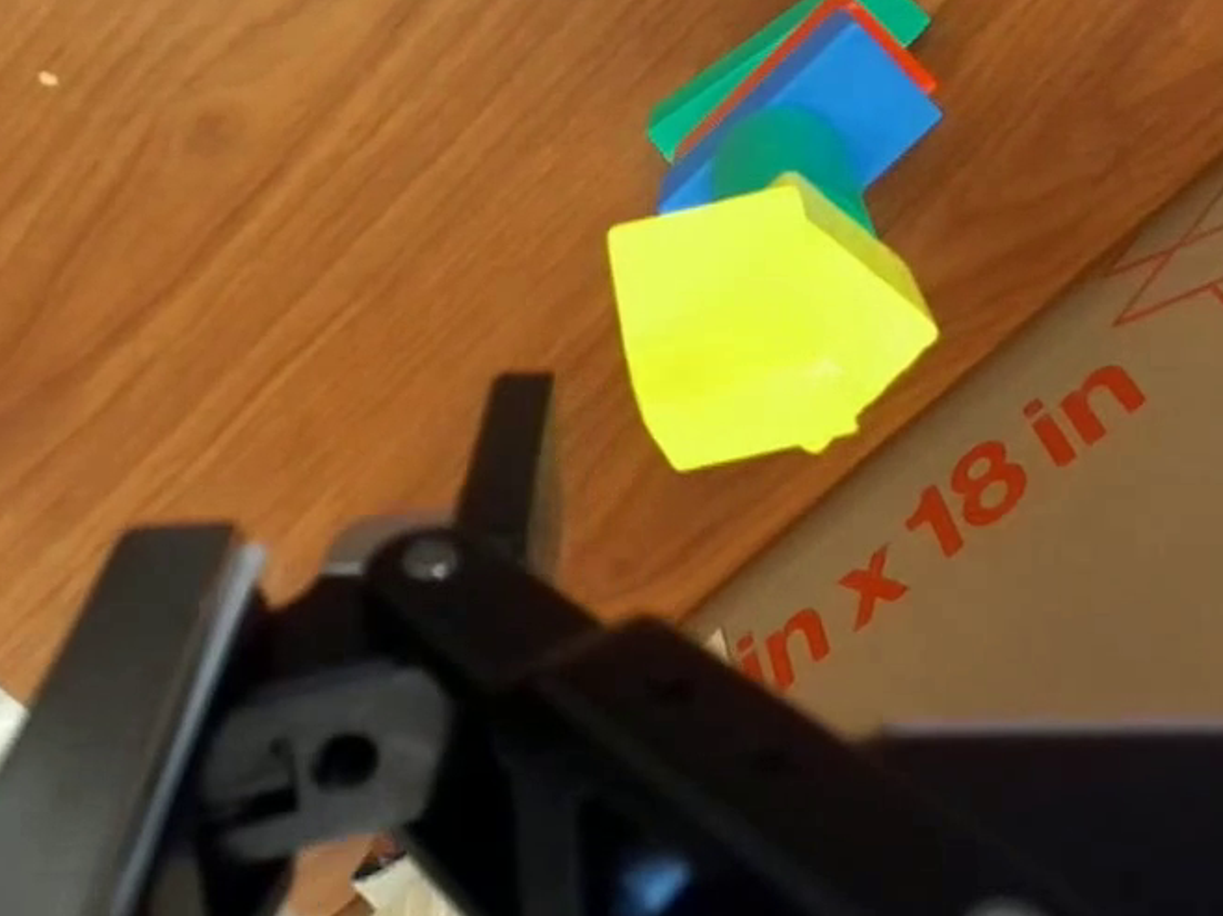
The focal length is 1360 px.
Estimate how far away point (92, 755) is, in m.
0.090
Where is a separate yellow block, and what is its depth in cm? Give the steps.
Location: (766, 296)
Edges: (736, 197), (812, 450)
Size in the image = √((812 − 736)² + (450 − 197)²) = 264 px
True size ≈ 4.1 cm
Distance from the camera = focal length × true size ÷ size in the image = 1360 × 4.1 ÷ 264 = 21.1 cm
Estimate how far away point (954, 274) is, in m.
0.431
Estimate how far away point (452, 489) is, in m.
0.456
